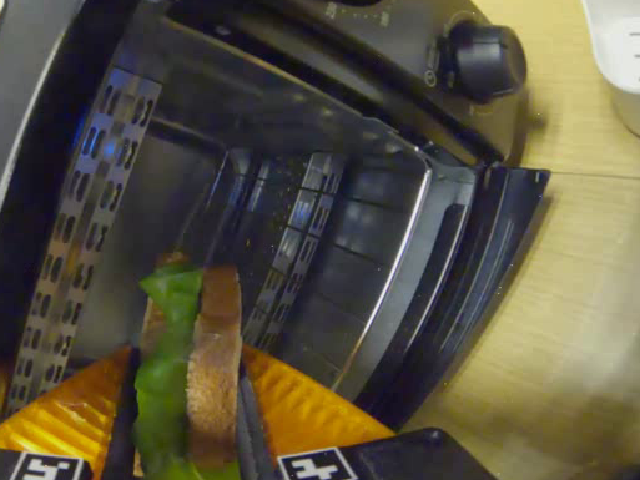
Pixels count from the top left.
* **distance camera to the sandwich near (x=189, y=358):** 11.3cm
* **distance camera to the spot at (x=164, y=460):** 9.5cm
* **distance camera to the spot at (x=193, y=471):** 9.6cm
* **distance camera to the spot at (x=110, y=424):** 8.5cm
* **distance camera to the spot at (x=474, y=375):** 19.0cm
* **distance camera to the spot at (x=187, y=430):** 10.2cm
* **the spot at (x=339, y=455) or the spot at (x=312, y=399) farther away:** The spot at (x=312, y=399)
